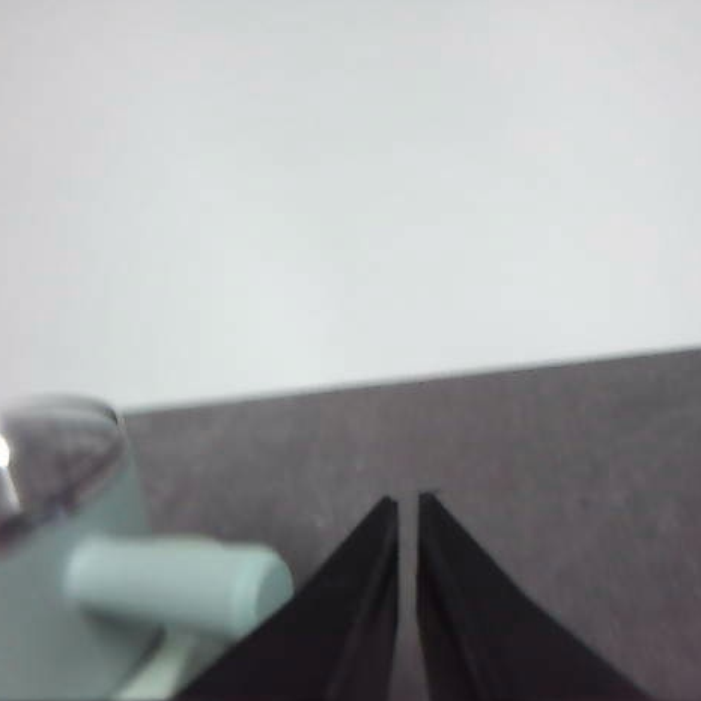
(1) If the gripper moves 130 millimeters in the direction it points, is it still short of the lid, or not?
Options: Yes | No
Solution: Yes
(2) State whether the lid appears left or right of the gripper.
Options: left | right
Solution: left
